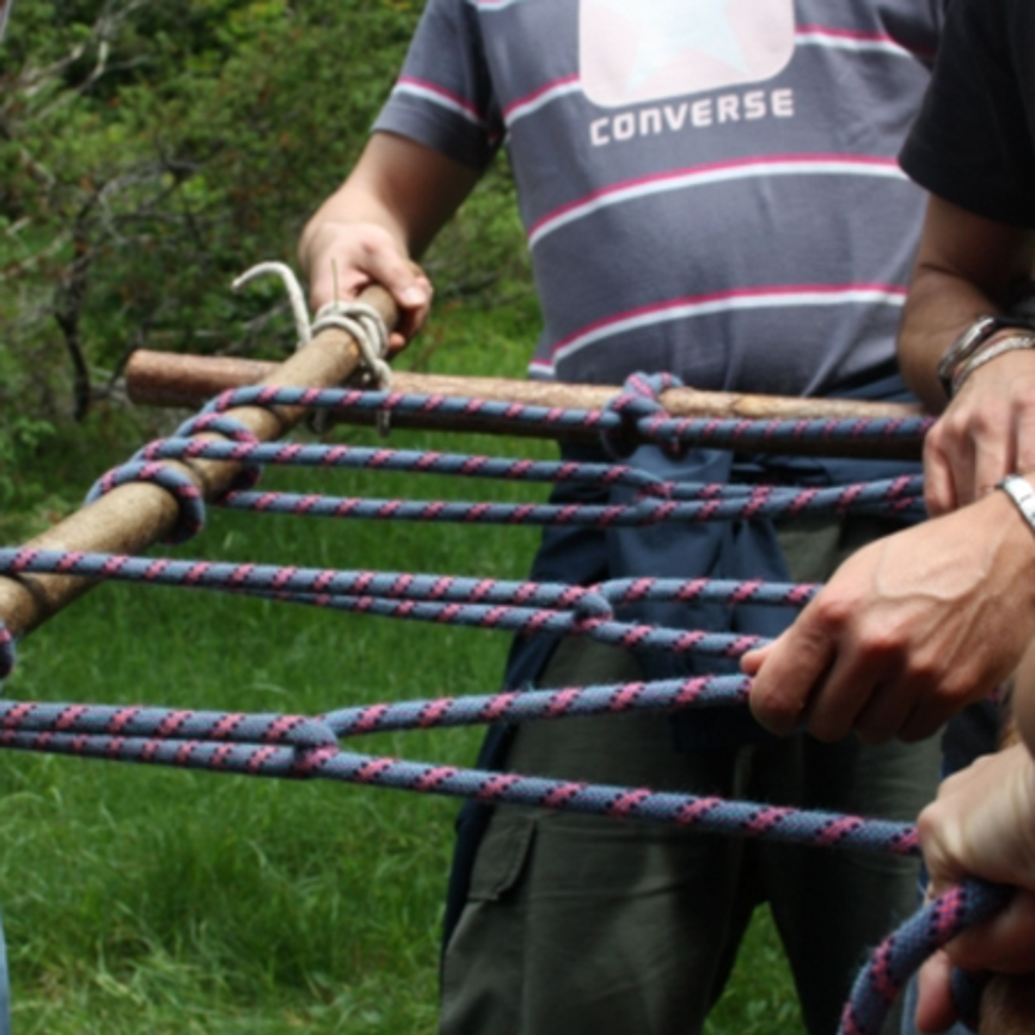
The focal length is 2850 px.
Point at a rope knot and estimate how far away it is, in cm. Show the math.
Position in the image: (169, 484)
Edge pixels: (109, 472), (203, 514)
Span in the image = sqrt((203 - 109)^2 + (514 - 472)^2) = 103 px
Physical span ≈ 6.5 cm
Distance from the camera = focal length * physical span / span in the image = 2850 * 6.5 / 103 = 179.9 cm
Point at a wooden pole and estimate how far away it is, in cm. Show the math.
Position in the image: (686, 405)
Edge pixels: (127, 378), (921, 412)
Span in the image = sqrt((921 - 127)^2 + (412 - 378)^2) = 795 px
Physical span ≈ 58.4 cm
Distance from the camera = focal length * physical span / span in the image = 2850 * 58.4 / 795 = 209.4 cm
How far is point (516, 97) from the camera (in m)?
2.124
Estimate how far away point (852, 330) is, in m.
2.029
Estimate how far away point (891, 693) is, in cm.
149.7
